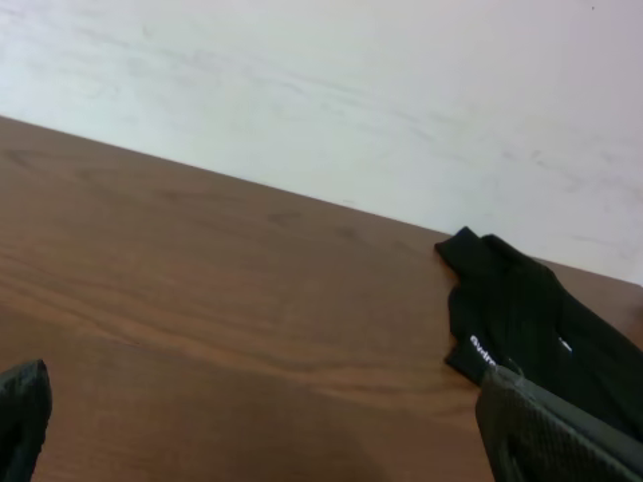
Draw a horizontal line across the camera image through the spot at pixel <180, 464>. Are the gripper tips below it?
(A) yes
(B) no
(B)
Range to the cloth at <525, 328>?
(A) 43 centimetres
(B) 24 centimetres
(A)
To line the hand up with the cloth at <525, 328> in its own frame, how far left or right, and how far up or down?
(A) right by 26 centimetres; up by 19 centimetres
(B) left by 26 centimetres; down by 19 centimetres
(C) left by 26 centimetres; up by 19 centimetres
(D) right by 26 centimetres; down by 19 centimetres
(D)
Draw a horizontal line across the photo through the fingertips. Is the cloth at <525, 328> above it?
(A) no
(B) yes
(B)
